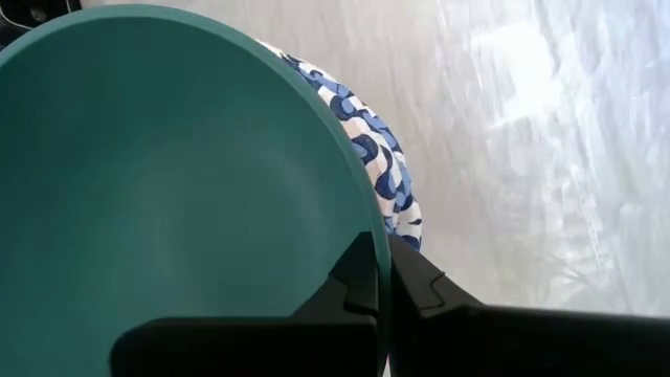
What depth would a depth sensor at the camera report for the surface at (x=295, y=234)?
12.7 cm
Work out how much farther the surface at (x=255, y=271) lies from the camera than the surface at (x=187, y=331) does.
9.9 cm
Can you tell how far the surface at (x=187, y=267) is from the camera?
13.9 cm
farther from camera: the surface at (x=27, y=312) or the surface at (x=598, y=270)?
the surface at (x=598, y=270)
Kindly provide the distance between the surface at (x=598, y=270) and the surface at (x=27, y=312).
24.5 cm
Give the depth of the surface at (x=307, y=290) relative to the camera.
12.8 cm
